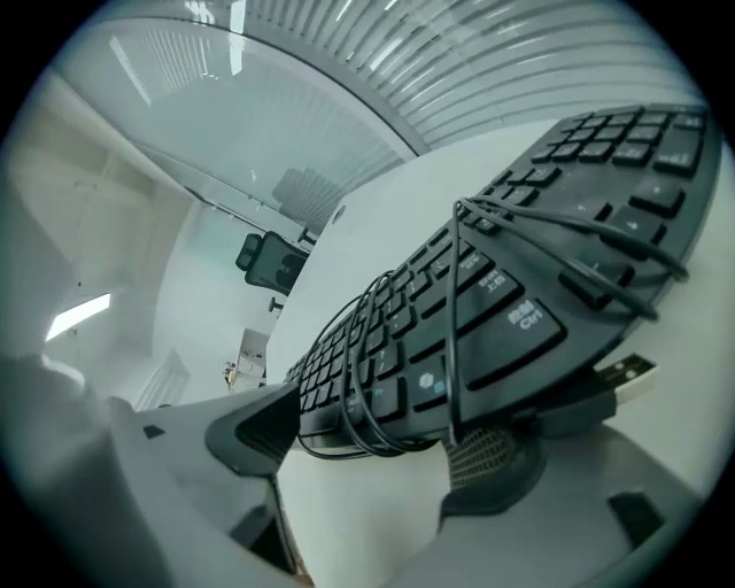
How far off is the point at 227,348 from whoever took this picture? 249.2 cm
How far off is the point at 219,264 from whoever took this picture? 222.3 cm
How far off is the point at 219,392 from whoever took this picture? 244.9 cm
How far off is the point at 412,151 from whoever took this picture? 24.9 cm
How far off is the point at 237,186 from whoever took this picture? 81.2 cm
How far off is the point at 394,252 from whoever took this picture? 19.4 cm
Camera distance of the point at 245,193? 88.5 cm
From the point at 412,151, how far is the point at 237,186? 114.0 cm
